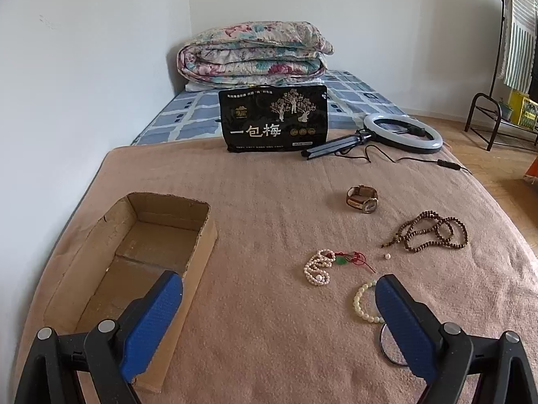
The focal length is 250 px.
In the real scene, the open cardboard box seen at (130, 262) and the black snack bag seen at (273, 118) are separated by 15.9 inches, point to point.
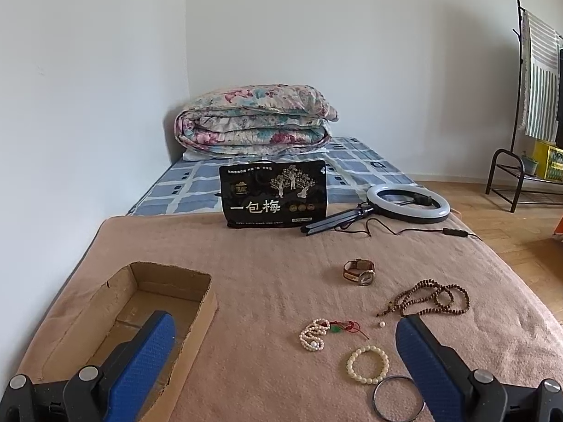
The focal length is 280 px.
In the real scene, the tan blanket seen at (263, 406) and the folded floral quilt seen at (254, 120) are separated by 45.8 inches, point to point.
